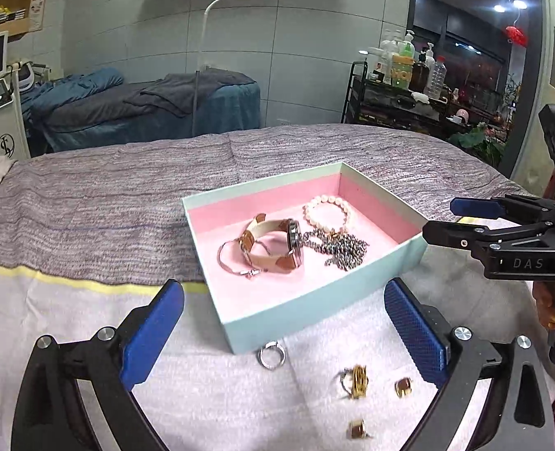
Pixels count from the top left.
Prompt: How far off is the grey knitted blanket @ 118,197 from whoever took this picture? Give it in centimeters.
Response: 30.4 cm

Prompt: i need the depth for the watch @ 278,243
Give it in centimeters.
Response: 26.0 cm

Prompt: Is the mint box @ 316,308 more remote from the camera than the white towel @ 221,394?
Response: Yes

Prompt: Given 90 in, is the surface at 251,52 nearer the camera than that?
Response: Yes

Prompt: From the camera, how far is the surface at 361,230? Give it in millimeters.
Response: 273 mm

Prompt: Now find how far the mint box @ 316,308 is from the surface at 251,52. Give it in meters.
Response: 1.515 m

